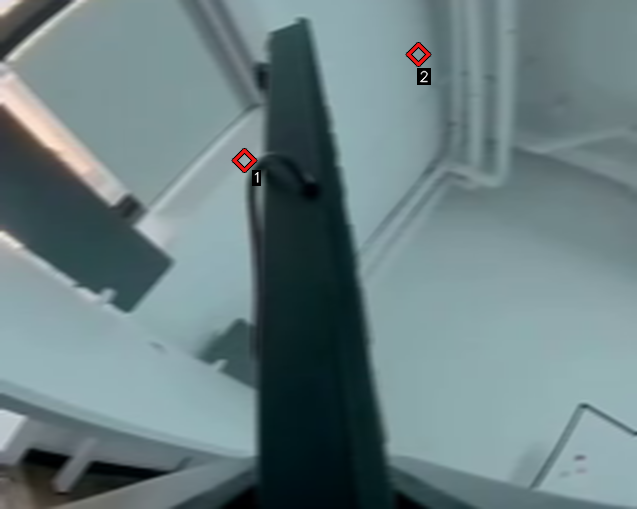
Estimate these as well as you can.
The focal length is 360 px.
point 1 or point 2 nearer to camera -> point 1
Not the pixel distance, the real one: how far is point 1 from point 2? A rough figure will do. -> about 120 centimetres
